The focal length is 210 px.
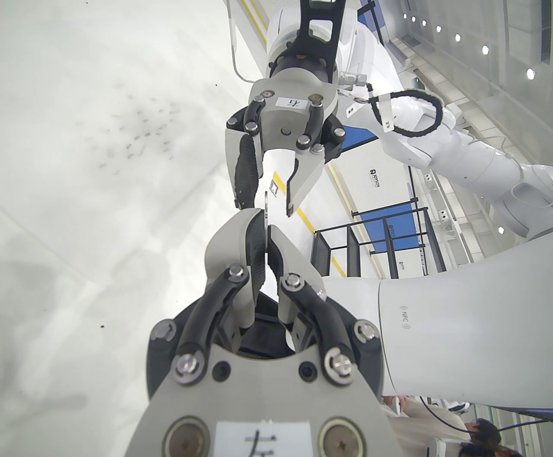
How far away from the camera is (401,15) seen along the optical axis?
4854 millimetres

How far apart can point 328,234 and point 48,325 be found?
303.2 centimetres

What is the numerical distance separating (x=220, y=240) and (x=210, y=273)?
1.6cm

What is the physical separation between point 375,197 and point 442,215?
56.90 inches

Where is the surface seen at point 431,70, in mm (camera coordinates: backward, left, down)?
(-5048, -4311, -4223)

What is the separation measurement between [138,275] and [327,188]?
3.65 meters

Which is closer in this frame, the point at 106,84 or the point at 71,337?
the point at 71,337

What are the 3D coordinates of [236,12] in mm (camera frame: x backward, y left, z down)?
(-2107, 353, -2373)

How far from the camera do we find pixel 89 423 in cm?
14.2

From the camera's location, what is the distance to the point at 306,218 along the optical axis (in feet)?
8.55

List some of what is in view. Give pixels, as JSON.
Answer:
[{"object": "small silver key", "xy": [266, 206]}]

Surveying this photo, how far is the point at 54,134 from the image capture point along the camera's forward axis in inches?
6.09

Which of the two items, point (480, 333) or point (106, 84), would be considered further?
point (480, 333)

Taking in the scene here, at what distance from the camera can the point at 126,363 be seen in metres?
0.17

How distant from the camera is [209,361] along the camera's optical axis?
60mm

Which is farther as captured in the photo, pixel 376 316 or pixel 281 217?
pixel 281 217

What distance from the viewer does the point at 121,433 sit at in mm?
159

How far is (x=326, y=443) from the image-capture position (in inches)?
1.84
